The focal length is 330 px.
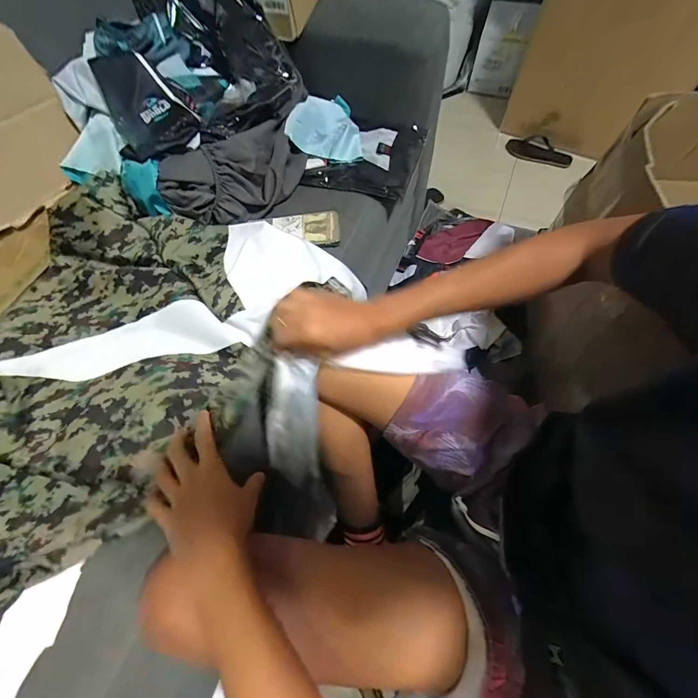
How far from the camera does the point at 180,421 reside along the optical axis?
397mm

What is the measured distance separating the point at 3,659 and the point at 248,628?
27.8 cm

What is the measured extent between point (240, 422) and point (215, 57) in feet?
2.18

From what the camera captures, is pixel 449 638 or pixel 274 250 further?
pixel 274 250

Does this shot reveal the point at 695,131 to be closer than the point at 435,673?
No

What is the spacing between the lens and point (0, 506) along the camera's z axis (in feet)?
1.28

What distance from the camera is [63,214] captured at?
1.762 feet

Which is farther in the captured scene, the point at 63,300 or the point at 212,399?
the point at 63,300

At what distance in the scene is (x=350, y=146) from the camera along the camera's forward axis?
65.2 centimetres

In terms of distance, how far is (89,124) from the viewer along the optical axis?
549mm

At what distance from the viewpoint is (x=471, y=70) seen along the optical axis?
1.38 metres

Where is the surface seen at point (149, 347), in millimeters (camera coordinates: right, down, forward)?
(-292, -2, 485)

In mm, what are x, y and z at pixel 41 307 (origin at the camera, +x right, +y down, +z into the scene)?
(-482, -65, 520)

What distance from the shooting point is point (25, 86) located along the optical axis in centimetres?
49.7

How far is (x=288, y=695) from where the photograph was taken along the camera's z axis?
0.738 ft

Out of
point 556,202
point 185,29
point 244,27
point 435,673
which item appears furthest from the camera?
point 556,202

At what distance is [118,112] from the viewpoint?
0.53 metres

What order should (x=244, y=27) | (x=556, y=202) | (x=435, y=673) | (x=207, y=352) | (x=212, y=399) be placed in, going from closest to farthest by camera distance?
(x=435, y=673)
(x=212, y=399)
(x=207, y=352)
(x=244, y=27)
(x=556, y=202)

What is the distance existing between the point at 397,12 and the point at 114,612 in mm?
1013

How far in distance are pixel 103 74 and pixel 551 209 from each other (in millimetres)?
1175

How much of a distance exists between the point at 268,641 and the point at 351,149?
73.2 cm

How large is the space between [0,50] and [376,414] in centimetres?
73.4

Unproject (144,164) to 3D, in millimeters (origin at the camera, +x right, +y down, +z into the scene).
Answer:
(-334, -302, 541)
